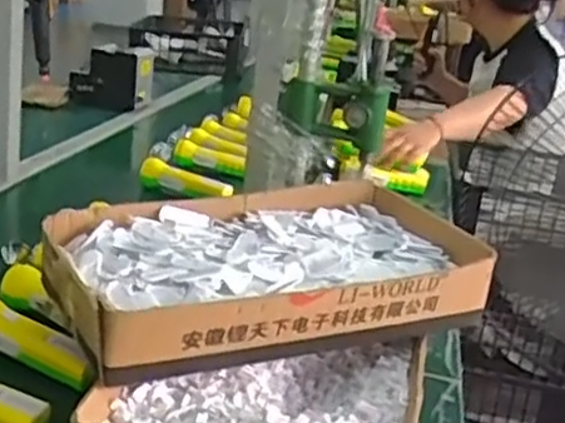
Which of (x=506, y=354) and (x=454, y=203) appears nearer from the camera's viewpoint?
(x=454, y=203)

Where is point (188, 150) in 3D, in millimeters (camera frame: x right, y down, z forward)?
(-193, -125, 1638)

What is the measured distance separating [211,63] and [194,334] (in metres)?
2.28

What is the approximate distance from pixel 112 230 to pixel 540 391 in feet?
3.74

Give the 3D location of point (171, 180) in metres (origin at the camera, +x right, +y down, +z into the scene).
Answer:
(-0.200, -0.055, 1.433)

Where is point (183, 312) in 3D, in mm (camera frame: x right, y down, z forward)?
(-82, 84, 665)

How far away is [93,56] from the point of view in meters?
2.07

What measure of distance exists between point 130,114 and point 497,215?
40.14 inches

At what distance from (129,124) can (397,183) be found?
847mm

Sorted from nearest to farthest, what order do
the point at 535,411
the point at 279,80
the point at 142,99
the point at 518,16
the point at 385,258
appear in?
the point at 385,258, the point at 279,80, the point at 535,411, the point at 518,16, the point at 142,99

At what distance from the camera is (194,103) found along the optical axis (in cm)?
290.1

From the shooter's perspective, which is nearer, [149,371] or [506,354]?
[149,371]

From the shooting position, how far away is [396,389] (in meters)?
0.77

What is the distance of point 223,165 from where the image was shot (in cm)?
162.7

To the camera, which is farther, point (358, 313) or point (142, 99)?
point (142, 99)

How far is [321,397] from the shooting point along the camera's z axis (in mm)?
815

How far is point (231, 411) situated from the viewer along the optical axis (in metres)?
0.69

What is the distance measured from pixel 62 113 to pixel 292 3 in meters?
1.05

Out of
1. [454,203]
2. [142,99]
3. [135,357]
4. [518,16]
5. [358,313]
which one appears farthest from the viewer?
[142,99]

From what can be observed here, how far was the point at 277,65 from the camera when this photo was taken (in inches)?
48.80

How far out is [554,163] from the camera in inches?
71.04

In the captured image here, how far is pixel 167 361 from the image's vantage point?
68.4 centimetres

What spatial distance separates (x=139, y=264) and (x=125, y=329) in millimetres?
113
